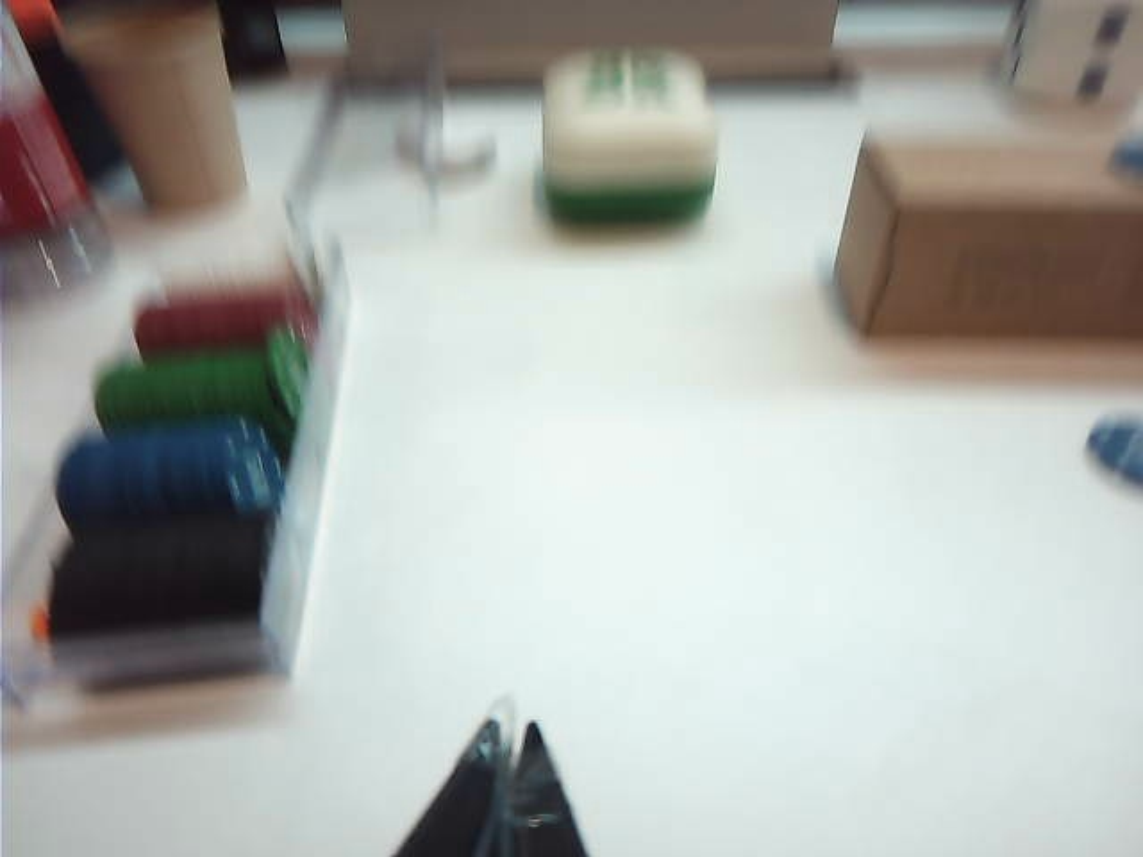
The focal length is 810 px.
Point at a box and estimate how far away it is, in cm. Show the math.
Location: (974, 240)
Endpoints: (989, 334), (990, 142)
Apparent span = sqrt((990 - 989)^2 + (334 - 142)^2) = 192 px
Real span ≈ 7.6 cm
Distance = focal length * real span / apparent span = 810 * 7.6 / 192 = 32.1 cm
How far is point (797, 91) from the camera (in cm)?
56.4
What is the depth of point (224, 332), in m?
0.29
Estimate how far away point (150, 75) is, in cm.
38.8
